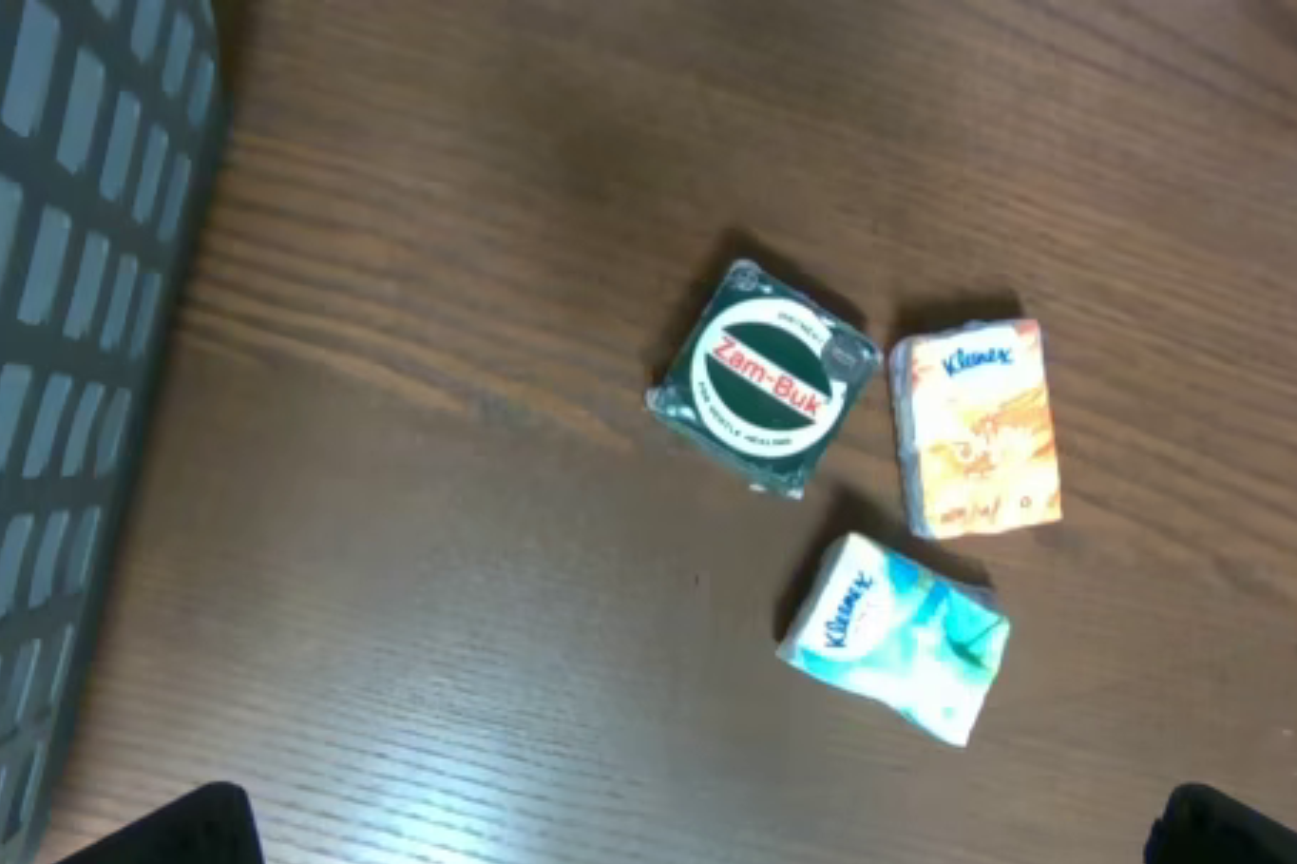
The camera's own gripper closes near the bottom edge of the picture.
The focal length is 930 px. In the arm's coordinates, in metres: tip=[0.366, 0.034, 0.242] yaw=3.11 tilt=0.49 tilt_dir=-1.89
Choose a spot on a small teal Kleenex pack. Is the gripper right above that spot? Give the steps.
Small teal Kleenex pack: at (896, 637)
Going straight down, the gripper lands at: (589, 617)
Gap right in the image ≈ 0.104 m
Gap up in the image ≈ -0.004 m
Image right, in the arm's axes = (cos(yaw), sin(yaw)) = (cos(3.11), sin(3.11)) = (-1.000, 0.032)
Image up, in the arm's axes = (-sin(yaw), cos(yaw)) = (-0.032, -1.000)
Move = gap right · image right + gap up · image up = 0.104 · (-1.000, 0.032) + (-0.004) · (-0.032, -1.000) = (-0.104, 0.007) m
New position = tip + move = (0.366, 0.034) + (-0.104, 0.007) = (0.262, 0.041) m
Distance to move = √((-0.104)² + 0.007²) = 0.104 m
Lined up (within 0.02 m)? 0.104 ≥ 0.02, so no
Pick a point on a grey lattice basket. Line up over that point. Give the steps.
Grey lattice basket: at (1, 124)
Going straight down, the gripper lands at: (589, 617)
Gap right in the image ≈ -0.122 m
Gap up in the image ≈ 0.109 m
Image right, in the arm's axes = (cos(yaw), sin(yaw)) = (cos(3.11), sin(3.11)) = (-1.000, 0.032)
Image up, in the arm's axes = (-sin(yaw), cos(yaw)) = (-0.032, -1.000)
Move = gap right · image right + gap up · image up = -0.122 · (-1.000, 0.032) + 0.109 · (-0.032, -1.000) = (0.119, -0.113) m
New position = tip + move = (0.366, 0.034) + (0.119, -0.113) = (0.485, -0.079) m
Distance to move = √(0.119² + (-0.113)²) = 0.164 m
Lined up before the move (within 0.02 m)? 0.164 ≥ 0.02, so no
